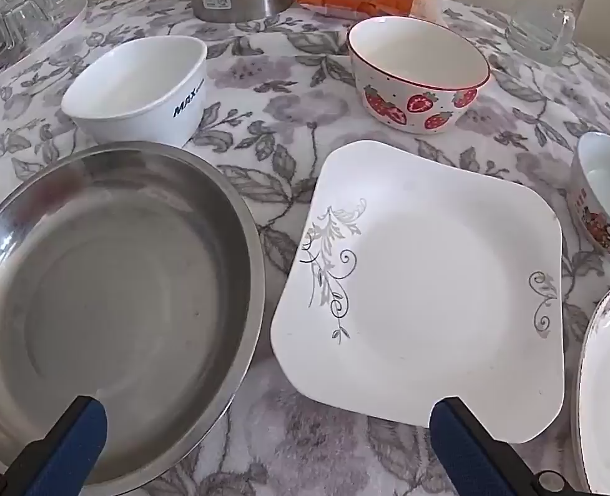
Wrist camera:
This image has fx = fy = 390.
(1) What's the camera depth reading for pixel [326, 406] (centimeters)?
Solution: 19.3 centimetres
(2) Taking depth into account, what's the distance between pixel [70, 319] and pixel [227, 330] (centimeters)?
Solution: 11.1 centimetres
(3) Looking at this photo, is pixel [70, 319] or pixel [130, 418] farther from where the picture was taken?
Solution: Pixel [70, 319]
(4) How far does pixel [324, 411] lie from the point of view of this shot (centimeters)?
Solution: 19.1 centimetres
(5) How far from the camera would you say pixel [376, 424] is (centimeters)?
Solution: 18.8 centimetres
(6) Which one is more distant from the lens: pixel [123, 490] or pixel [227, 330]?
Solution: Pixel [227, 330]
